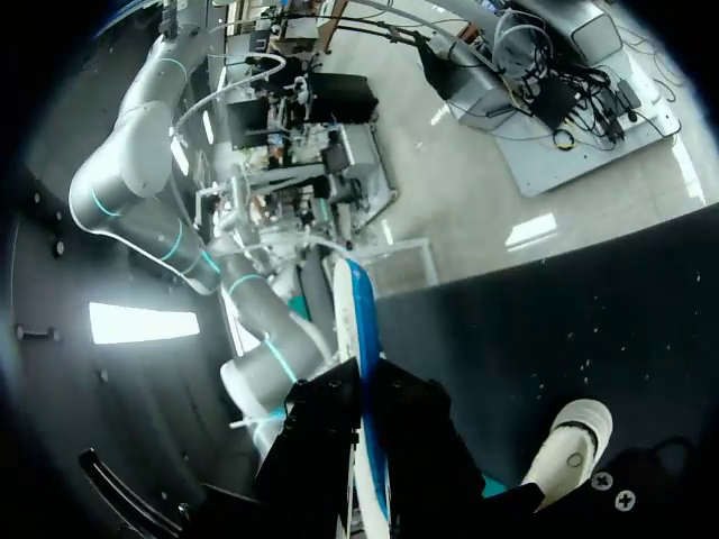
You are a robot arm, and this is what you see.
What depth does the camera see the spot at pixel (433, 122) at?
Approximately 1132 millimeters.

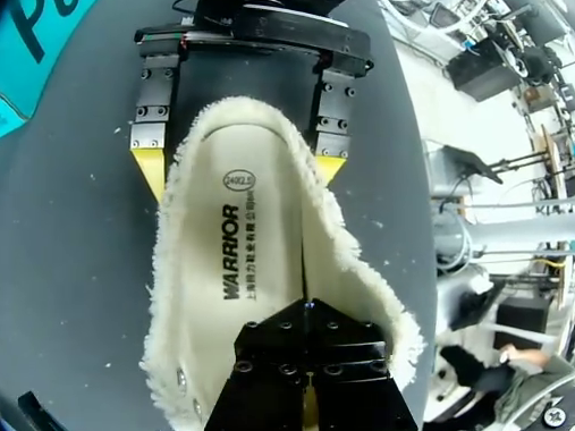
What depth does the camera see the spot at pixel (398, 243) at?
Approximately 190 millimeters.

